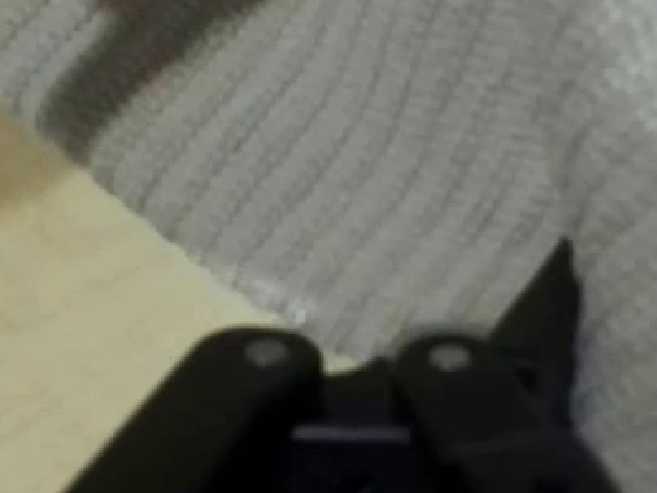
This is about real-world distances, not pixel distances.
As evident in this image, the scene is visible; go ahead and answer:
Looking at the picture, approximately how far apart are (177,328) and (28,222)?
55 mm

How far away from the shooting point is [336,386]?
0.122 meters

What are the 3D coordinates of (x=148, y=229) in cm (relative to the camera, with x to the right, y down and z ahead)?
(-5.4, -0.6, 37.5)

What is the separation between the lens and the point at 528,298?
145 millimetres

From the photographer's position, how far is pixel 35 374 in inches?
14.88

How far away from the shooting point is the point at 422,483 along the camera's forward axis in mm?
115

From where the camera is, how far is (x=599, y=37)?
149mm

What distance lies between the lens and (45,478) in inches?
15.00

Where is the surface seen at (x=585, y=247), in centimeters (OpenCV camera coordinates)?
(3.2, 0.0, 15.1)

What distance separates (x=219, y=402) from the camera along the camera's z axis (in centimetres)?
11.8

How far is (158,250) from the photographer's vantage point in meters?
0.377

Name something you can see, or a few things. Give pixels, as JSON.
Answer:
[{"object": "towel", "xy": [411, 20]}]
